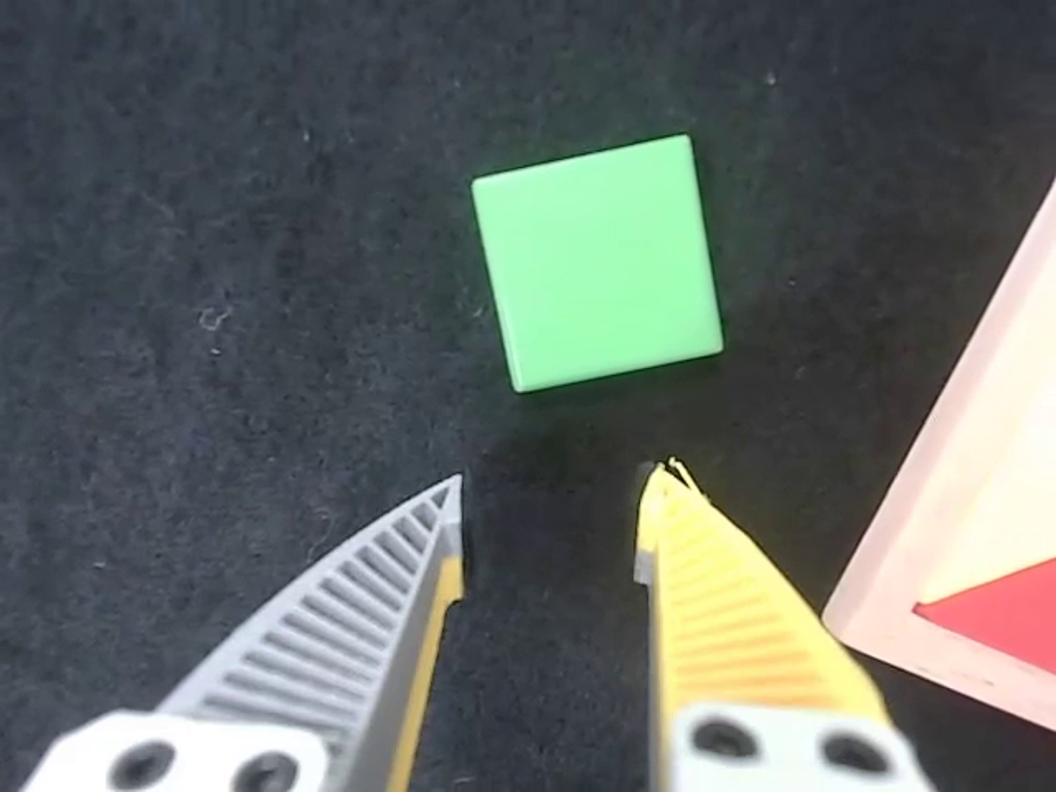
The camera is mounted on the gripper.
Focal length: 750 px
1. Is the green square at <598, 263> more than 7 centimeters in width?
[A] No [B] Yes
A
